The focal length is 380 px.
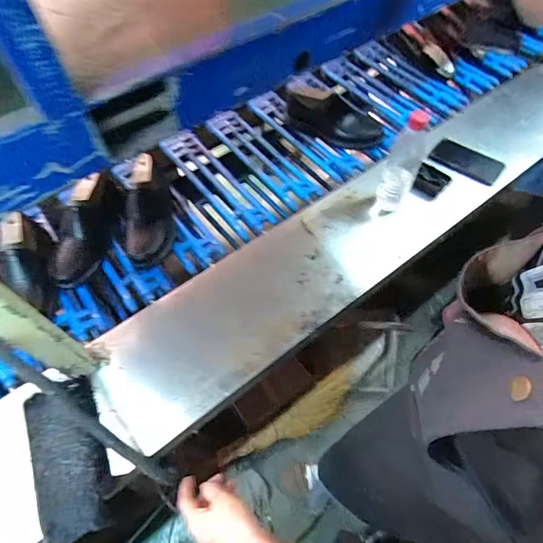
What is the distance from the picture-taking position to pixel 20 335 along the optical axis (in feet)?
1.588

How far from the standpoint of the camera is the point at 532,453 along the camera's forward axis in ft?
0.716

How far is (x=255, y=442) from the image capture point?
1.089 meters

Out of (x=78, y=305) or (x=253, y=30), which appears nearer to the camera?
(x=253, y=30)

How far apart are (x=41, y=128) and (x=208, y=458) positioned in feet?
3.041

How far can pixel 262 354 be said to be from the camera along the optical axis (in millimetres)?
655

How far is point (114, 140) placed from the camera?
17.51 inches

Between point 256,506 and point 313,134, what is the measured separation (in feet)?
3.521

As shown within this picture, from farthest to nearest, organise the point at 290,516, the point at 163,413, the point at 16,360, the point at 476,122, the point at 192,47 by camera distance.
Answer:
the point at 290,516, the point at 476,122, the point at 163,413, the point at 16,360, the point at 192,47

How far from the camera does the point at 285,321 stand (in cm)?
69.4

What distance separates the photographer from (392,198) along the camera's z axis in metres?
0.791

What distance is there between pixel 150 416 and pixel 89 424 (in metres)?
0.097

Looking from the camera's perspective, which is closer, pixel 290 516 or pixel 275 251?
pixel 275 251

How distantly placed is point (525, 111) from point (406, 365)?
2.707 ft

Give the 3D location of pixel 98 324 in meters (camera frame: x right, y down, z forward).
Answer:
(-0.341, 0.104, 0.749)

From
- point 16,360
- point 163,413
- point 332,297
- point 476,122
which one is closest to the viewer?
point 16,360

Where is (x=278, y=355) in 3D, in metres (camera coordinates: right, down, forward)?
(0.012, 0.146, 0.660)

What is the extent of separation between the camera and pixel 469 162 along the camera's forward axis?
2.933 feet

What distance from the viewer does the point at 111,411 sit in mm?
606

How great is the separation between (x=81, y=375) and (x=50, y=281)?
0.667ft

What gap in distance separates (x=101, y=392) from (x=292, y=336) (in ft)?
1.100

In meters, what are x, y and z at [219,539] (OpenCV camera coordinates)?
(-0.060, 0.307, 0.435)

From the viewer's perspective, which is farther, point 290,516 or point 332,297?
point 290,516
